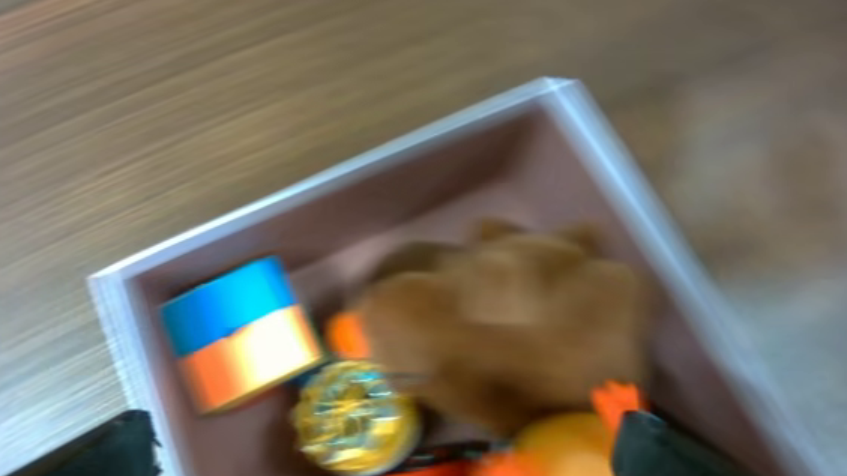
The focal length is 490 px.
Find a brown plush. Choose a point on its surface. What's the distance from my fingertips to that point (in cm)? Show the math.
Where the fingertips would meet: at (382, 435), depth: about 9.5 cm
Brown plush: at (503, 326), depth: about 17.5 cm
Forward = object depth - fingertip depth = 17.5 - 9.5 = 8.0 cm
Right of the fingertips: about 4.3 cm
Down from the fingertips: about -1.1 cm
Total distance = sqrt(forward^2 + right^2 + down^2) = sqrt(8.0^2 + 4.3^2 + (-1.1)^2) = 9.1 cm
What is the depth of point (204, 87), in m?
0.299
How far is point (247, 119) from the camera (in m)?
0.293
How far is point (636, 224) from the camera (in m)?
0.182
